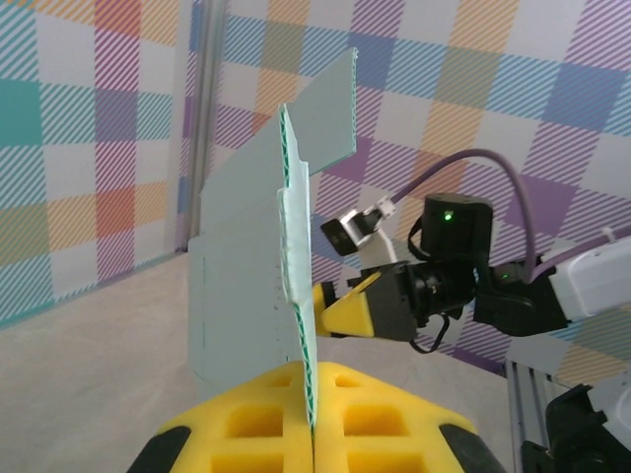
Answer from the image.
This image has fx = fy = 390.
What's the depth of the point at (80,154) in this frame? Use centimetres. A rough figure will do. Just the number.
63
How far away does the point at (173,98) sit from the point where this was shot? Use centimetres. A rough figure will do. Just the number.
78
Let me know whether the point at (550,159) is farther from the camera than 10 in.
yes
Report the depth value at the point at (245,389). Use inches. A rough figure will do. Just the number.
3
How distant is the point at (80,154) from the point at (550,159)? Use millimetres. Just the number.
768
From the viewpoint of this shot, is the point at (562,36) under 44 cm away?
no
